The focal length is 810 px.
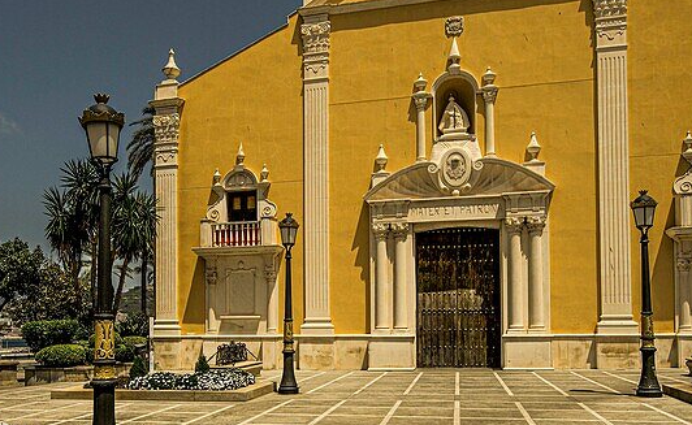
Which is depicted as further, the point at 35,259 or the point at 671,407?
the point at 35,259

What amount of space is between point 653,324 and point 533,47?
8.58m

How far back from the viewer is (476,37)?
79.1 ft

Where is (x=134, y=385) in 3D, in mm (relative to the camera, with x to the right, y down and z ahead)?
(-4316, 3522, 17124)

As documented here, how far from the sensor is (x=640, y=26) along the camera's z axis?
2254 cm

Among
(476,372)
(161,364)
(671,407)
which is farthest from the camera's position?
(161,364)

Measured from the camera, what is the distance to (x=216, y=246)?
2561 cm

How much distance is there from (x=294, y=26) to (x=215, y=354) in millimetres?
10673

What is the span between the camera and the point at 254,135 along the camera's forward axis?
86.3 ft

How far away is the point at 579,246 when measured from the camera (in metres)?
22.6

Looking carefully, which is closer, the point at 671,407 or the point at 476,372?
the point at 671,407

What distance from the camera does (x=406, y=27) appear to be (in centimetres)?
2486

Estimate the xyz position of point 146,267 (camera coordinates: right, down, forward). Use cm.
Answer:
(-919, 247, 3819)

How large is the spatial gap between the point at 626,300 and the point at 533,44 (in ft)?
25.7

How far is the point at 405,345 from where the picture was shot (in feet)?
77.1

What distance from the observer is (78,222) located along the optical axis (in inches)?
1510

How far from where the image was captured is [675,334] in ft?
70.6

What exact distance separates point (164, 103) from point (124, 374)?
973cm

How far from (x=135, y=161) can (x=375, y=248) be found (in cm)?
1885

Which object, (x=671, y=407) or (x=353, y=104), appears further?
(x=353, y=104)

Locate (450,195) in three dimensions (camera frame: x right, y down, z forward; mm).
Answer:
(3059, -512, 23407)

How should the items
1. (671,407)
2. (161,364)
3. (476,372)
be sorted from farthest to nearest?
(161,364)
(476,372)
(671,407)

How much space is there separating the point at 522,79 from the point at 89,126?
1641 centimetres
